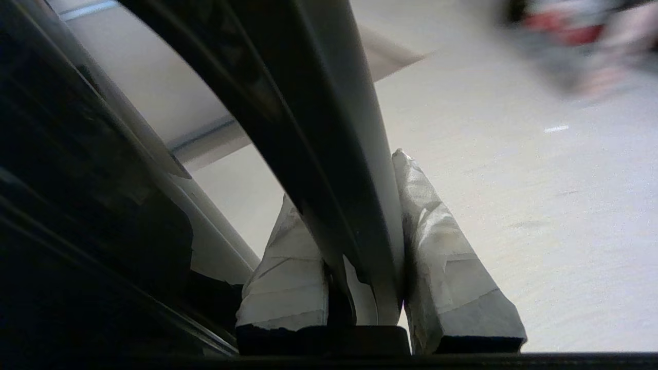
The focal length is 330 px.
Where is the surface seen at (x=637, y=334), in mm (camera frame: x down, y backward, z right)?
(153, -337, 315)

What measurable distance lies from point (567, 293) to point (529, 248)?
0.061 meters

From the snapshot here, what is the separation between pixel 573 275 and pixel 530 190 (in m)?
0.126

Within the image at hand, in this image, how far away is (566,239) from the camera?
411 mm

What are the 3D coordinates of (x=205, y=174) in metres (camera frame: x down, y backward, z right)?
(-0.016, -0.501, -0.190)

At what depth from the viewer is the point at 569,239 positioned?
16.20 inches

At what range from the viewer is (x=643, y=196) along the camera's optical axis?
1.473 ft

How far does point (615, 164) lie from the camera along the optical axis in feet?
1.604

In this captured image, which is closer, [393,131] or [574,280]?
[574,280]

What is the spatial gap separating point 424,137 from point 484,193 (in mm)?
135

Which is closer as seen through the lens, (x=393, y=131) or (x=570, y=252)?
(x=570, y=252)

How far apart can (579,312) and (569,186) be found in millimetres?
189

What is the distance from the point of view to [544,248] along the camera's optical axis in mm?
405

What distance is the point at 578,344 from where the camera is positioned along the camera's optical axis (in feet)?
1.098

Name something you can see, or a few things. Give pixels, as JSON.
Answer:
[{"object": "handle", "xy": [318, 129]}]

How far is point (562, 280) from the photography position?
37.8cm

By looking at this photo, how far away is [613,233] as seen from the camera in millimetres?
415
